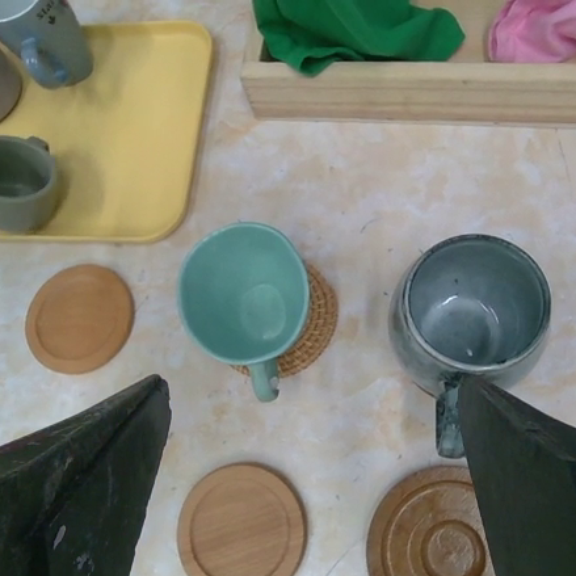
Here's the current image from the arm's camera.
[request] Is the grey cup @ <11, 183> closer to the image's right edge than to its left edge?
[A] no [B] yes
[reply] [A] no
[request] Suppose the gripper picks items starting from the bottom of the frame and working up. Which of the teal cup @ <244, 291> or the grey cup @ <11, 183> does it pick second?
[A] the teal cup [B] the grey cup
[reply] [B] the grey cup
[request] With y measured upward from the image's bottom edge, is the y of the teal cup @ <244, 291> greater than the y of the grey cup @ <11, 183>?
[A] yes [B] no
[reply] [B] no
